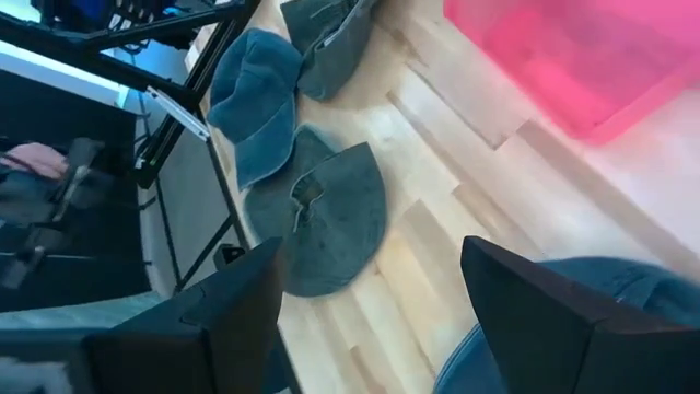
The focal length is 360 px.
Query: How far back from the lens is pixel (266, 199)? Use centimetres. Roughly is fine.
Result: 51cm
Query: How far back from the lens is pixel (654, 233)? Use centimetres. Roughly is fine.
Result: 26cm
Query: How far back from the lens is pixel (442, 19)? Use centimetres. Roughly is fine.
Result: 41cm
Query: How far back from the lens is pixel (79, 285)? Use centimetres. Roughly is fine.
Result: 234cm
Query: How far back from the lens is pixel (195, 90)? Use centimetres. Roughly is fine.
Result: 77cm
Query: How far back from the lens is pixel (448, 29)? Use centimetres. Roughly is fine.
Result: 40cm
